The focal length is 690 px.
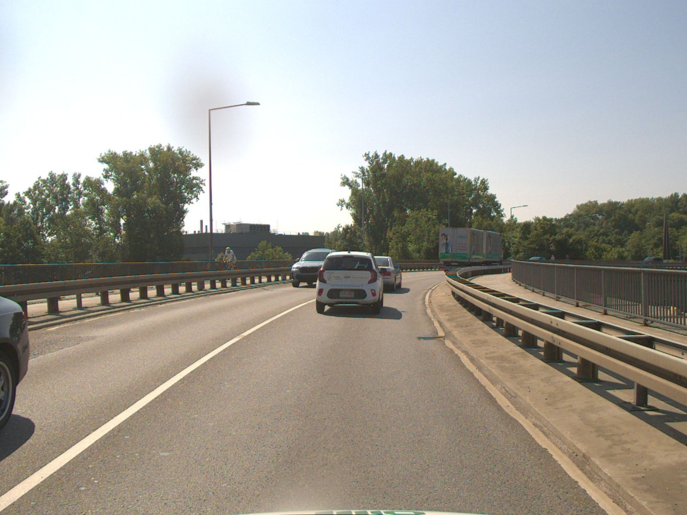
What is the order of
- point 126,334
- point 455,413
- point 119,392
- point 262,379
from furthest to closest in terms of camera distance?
point 126,334
point 262,379
point 119,392
point 455,413

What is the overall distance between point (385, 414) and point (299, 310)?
35.8 feet

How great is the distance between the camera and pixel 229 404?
21.7 ft

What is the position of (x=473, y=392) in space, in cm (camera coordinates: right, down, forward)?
(136, 134, 728)

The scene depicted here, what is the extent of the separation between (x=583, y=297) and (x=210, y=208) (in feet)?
73.2

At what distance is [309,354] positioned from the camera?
9.66 meters

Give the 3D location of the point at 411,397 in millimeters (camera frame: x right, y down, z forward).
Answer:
(699, 1360, 7101)

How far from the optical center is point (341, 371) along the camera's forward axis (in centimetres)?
841

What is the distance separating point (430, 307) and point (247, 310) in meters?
4.91

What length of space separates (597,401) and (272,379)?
3464 mm

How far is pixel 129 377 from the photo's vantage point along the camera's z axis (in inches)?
312

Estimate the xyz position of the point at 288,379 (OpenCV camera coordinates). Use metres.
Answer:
(-0.63, 1.34, 7.95)

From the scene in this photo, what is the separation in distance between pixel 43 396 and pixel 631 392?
18.1 feet

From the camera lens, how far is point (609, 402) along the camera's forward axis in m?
6.33

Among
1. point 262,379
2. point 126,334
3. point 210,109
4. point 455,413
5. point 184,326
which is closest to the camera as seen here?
point 455,413

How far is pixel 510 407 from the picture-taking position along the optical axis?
6644 mm

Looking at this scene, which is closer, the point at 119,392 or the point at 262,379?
the point at 119,392

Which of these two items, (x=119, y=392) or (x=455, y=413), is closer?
(x=455, y=413)

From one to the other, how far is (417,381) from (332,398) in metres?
1.40

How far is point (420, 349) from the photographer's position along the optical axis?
10.6m

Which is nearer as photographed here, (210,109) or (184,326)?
(184,326)

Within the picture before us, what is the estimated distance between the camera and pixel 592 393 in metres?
6.75

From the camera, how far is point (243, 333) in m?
12.1
